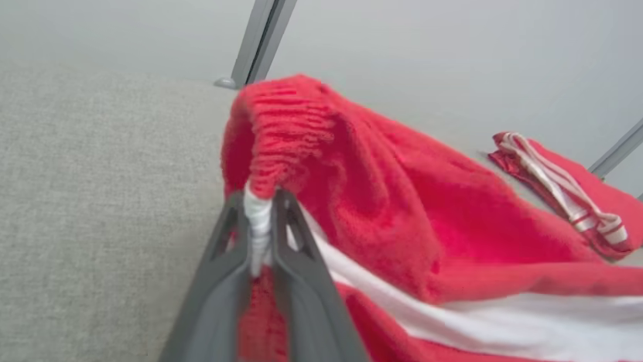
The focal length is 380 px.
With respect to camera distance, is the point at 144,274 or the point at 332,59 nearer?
the point at 144,274

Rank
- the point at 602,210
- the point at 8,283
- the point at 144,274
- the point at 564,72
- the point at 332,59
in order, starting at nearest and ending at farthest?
the point at 8,283
the point at 144,274
the point at 602,210
the point at 332,59
the point at 564,72

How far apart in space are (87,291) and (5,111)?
0.144 m

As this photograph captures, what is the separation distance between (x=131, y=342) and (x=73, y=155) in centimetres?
12.0

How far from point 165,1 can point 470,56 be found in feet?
1.903

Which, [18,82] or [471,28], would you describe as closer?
[18,82]

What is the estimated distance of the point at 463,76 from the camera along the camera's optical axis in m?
0.817

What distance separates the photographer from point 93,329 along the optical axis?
139 millimetres

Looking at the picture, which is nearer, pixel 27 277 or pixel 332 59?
pixel 27 277

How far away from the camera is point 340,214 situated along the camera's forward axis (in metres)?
0.109

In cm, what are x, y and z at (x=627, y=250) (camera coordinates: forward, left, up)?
(39.4, -29.2, -6.6)

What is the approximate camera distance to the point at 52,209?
0.556 ft

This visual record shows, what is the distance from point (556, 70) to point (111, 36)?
0.897 m

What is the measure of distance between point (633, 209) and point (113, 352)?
55.1cm

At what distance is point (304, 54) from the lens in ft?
2.210

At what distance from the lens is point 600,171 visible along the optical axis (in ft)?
3.880

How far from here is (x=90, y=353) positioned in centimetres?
13.3

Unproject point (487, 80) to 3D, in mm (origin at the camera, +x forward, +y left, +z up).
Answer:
(843, -347, 214)

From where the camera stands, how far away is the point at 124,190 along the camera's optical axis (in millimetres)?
198

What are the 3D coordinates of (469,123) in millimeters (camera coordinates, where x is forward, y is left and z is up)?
(914, -335, 133)

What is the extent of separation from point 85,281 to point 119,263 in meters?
0.017

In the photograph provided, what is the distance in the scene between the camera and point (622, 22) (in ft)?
2.759

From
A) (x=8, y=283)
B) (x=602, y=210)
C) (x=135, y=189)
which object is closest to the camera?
(x=8, y=283)
